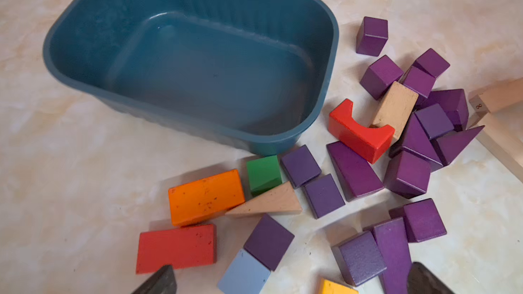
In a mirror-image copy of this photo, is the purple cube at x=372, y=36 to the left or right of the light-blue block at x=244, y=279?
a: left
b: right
a: left
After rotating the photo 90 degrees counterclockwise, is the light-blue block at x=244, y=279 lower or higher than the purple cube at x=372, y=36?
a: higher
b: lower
b: lower
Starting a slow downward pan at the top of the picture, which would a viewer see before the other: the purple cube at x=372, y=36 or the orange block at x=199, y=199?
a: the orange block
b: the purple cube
b: the purple cube
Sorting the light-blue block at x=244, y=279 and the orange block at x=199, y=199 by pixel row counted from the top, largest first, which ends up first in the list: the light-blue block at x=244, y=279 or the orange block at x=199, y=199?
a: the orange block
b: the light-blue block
b: the light-blue block
